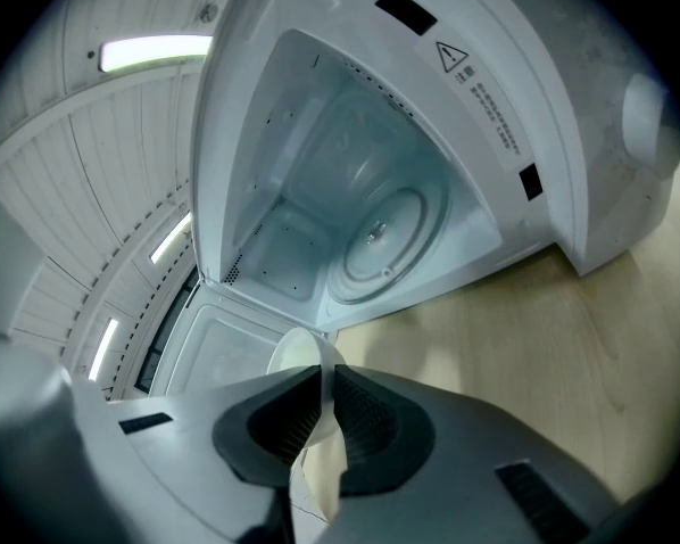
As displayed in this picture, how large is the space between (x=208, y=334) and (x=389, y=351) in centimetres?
25.8

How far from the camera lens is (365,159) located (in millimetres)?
308

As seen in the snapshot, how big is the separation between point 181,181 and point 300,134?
11.014 ft

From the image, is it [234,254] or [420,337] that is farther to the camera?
[234,254]

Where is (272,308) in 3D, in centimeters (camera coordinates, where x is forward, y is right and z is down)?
(26.6, -11.1, 6.0)

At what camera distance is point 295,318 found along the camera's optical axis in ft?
0.93

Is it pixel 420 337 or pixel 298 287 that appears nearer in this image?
pixel 420 337

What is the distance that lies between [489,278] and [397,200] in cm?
18.0

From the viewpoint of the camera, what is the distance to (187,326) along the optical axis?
185 mm

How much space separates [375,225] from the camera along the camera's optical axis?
29.1 centimetres

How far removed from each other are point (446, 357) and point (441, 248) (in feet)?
0.36

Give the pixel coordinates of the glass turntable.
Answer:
(384, 232)

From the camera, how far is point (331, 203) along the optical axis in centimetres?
40.4

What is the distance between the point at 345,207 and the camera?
40.5 centimetres

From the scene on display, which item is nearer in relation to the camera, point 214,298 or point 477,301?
point 477,301

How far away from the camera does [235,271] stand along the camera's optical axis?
0.25 metres

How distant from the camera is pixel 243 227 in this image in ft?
0.88

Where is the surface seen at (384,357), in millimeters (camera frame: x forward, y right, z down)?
(208, 60, 112)
